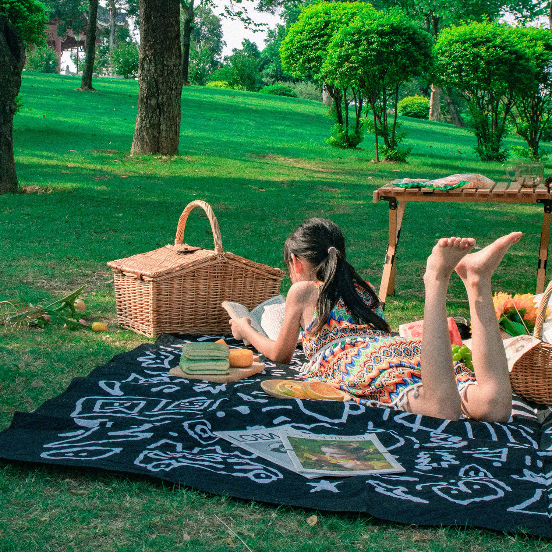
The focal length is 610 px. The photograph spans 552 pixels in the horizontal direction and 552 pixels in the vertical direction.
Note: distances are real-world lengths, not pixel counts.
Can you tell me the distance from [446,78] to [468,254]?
13.1 metres

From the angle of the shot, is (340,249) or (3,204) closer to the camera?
(340,249)

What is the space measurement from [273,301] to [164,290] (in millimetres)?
866

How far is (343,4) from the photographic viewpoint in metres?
17.2

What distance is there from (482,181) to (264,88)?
3053 cm

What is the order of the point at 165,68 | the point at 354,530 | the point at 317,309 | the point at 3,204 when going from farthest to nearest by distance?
the point at 165,68
the point at 3,204
the point at 317,309
the point at 354,530

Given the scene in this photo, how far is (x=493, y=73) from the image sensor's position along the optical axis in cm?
1445

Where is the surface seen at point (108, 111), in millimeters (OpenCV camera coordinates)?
(-5132, -5053, 18672)

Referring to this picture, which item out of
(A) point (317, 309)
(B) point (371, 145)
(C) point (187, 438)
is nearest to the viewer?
(C) point (187, 438)

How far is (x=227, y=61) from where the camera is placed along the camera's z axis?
4391cm

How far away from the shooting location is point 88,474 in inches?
96.2

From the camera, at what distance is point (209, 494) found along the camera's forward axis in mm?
2334

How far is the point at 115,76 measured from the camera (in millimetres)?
46000

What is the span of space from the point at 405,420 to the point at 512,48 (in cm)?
1359

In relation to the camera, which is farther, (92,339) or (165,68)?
(165,68)

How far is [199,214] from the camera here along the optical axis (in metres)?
9.16

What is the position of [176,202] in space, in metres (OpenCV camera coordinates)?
(-1.55, -1.15, 9.48)

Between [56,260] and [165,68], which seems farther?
[165,68]

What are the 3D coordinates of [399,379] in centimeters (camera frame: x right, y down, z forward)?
(65, 55, 321)

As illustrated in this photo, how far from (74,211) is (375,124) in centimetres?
766

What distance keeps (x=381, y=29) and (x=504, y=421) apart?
37.8ft

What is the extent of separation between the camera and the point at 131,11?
154ft

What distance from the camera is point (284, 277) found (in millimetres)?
6309
